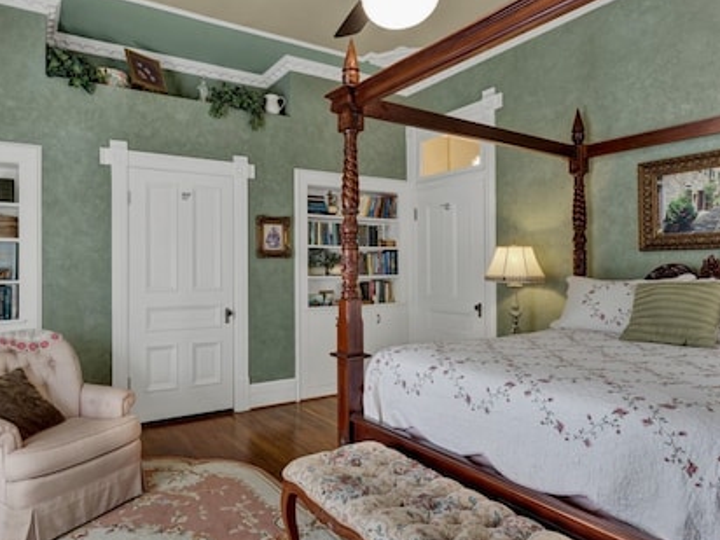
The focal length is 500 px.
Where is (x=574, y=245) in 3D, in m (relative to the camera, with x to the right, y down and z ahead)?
(1.52, -0.18, 3.82)

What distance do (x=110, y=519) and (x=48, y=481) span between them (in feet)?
1.25

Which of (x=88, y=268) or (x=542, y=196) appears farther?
(x=542, y=196)

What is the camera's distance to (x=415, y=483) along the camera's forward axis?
70.4 inches

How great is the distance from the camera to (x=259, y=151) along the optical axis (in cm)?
425

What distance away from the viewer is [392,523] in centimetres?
148

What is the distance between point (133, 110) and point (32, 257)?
1.32 meters

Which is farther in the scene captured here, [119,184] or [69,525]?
[119,184]

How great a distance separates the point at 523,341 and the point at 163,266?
2.63m

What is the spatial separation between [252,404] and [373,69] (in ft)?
10.8

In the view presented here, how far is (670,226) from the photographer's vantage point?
3430mm

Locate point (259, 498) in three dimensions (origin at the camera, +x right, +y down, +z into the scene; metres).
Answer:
(-0.54, 1.19, 2.62)

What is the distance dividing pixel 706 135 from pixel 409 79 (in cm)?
209

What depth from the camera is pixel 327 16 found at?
3900mm

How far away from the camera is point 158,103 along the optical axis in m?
3.76

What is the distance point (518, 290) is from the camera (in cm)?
423

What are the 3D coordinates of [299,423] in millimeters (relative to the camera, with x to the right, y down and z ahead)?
(-487, 1190, 3911)

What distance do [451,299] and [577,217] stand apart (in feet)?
4.46

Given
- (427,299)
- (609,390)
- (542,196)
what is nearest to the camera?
(609,390)

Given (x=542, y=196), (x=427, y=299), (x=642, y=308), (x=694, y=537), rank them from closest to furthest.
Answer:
1. (x=694, y=537)
2. (x=642, y=308)
3. (x=542, y=196)
4. (x=427, y=299)

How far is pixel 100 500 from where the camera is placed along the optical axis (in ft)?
7.62

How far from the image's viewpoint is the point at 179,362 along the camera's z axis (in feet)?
12.7

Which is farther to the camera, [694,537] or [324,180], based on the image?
[324,180]
